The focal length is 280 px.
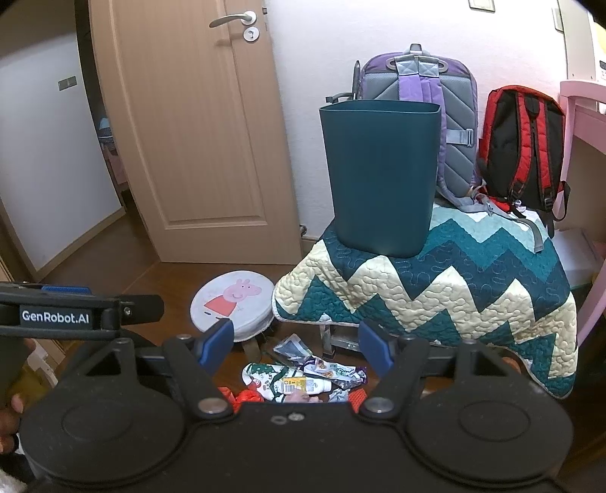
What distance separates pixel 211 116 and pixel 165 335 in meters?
0.838

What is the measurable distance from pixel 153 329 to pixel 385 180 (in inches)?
40.01

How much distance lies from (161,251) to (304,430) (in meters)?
1.484

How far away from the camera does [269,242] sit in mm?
1182

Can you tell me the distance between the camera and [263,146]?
938 mm

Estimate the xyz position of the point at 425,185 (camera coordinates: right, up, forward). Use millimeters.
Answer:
(226, 125, 451)

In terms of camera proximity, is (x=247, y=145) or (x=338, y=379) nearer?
(x=338, y=379)

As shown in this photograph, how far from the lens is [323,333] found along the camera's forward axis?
0.753 m

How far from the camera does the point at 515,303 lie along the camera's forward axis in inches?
16.54

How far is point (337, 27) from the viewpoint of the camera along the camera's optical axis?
0.679 m

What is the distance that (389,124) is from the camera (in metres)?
0.396

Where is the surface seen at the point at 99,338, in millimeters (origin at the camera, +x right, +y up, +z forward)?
(-92, -38, 105)

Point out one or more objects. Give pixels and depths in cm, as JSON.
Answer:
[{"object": "purple backpack", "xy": [420, 95], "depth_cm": 54.1}, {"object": "red backpack", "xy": [525, 148], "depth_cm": 54.6}]

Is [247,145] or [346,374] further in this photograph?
[247,145]

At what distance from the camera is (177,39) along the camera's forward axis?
2.375 feet

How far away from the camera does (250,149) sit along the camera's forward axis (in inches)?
37.73

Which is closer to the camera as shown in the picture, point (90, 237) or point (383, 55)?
point (383, 55)

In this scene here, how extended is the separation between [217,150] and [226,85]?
255mm
